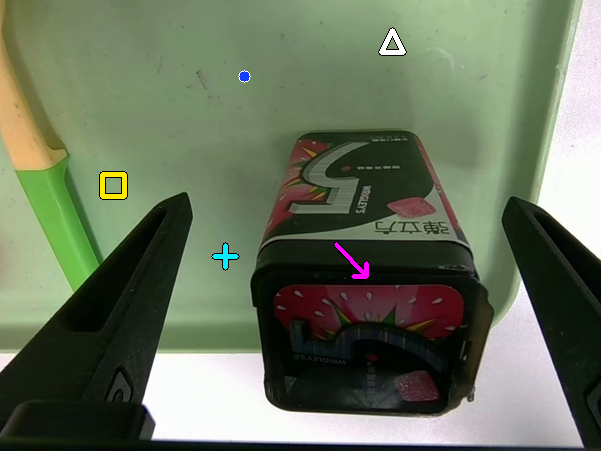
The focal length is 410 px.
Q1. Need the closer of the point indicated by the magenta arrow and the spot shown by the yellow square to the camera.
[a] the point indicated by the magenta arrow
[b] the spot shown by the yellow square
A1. a

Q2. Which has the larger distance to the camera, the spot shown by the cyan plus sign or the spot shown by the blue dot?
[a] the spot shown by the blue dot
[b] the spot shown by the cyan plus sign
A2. b

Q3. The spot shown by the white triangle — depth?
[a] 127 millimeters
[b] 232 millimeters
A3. a

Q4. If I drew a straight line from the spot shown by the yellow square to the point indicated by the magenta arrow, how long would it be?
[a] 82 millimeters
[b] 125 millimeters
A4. b

